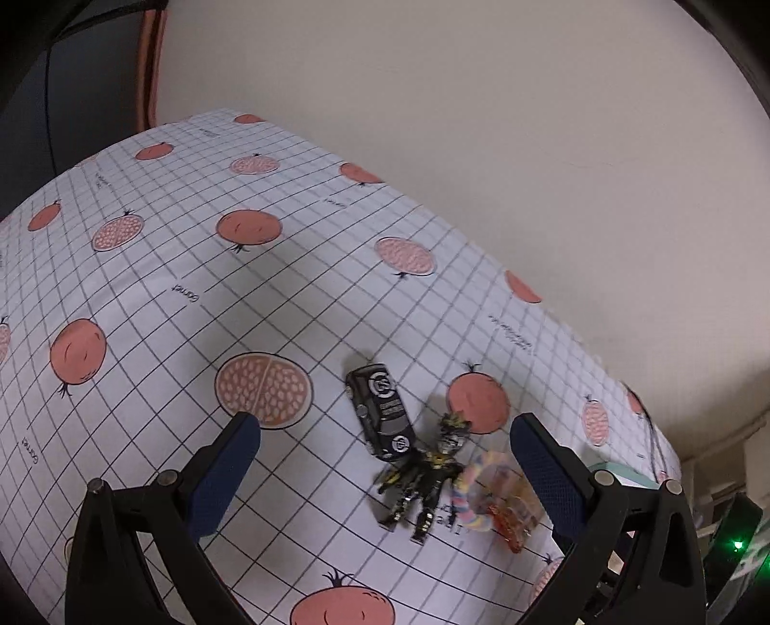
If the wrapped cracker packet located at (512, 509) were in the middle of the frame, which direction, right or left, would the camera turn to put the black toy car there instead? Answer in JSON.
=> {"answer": "left"}
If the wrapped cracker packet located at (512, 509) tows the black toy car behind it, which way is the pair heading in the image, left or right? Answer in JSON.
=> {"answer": "right"}
